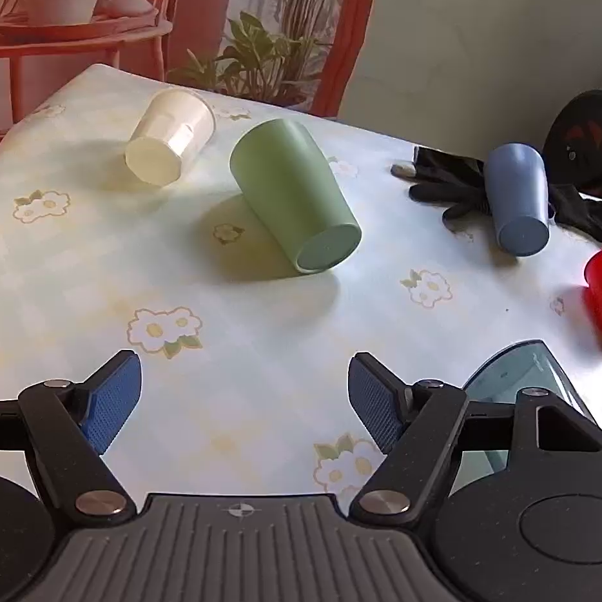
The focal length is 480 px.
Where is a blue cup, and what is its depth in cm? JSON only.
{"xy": [514, 170], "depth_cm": 40.1}
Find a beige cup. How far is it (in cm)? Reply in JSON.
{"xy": [174, 129], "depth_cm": 35.1}
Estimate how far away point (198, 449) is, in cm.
22.4
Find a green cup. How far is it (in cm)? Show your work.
Location: (285, 179)
Edges: (255, 127), (335, 264)
Size in the image = √((335 − 255)² + (264 − 127)²) = 159 px
Real size ≈ 11.3 cm
Distance from the camera = focal length × real size ÷ size in the image = 480 × 11.3 ÷ 159 = 34.1 cm
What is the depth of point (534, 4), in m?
1.106
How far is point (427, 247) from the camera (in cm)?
38.2
